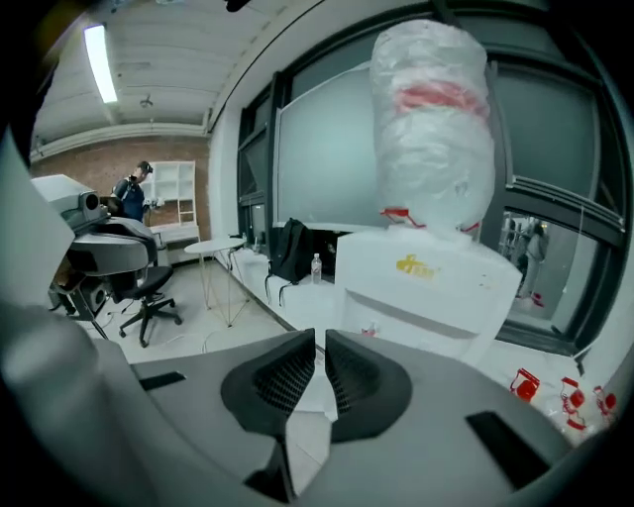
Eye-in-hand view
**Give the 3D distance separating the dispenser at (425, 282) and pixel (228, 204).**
Estimated: 106.5in.

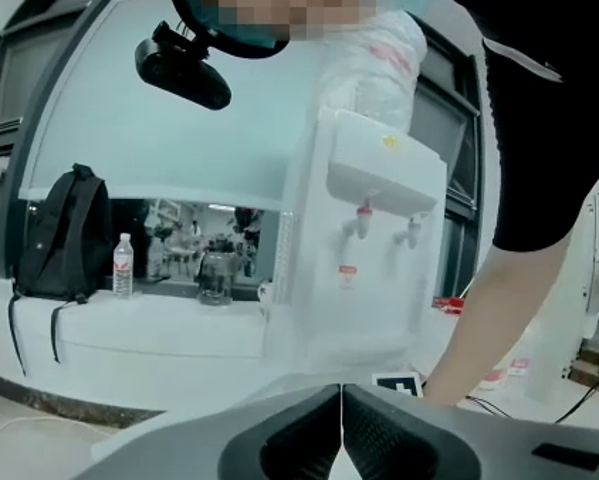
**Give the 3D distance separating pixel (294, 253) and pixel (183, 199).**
Estimated: 31.9in.

